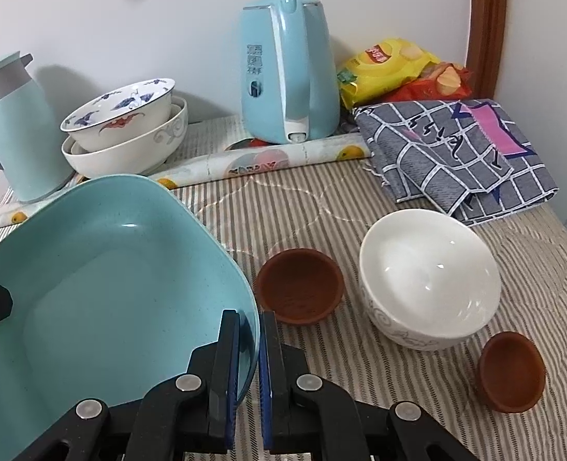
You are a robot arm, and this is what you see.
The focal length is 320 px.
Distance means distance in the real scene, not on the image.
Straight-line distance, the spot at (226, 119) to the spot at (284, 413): 0.517 m.
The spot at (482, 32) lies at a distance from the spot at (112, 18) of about 0.673 m.
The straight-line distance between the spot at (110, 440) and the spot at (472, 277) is 0.270 m.
